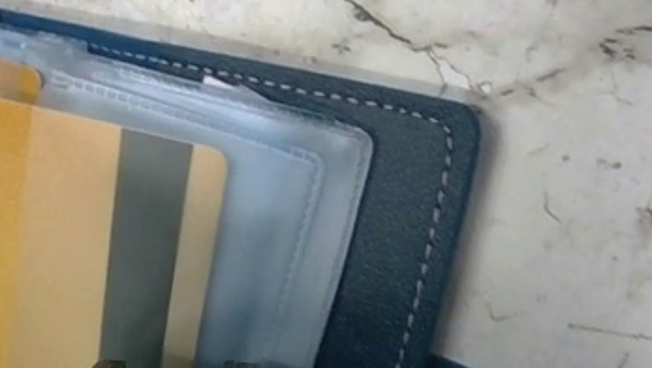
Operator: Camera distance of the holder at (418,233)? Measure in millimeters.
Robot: 131 mm
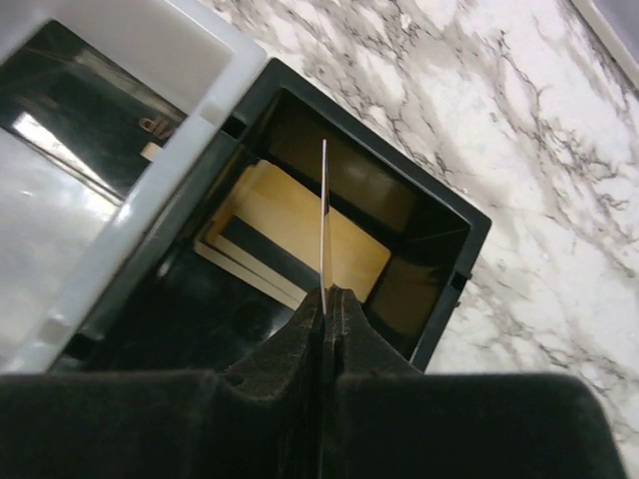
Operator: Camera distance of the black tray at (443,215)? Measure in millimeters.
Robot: 196 mm
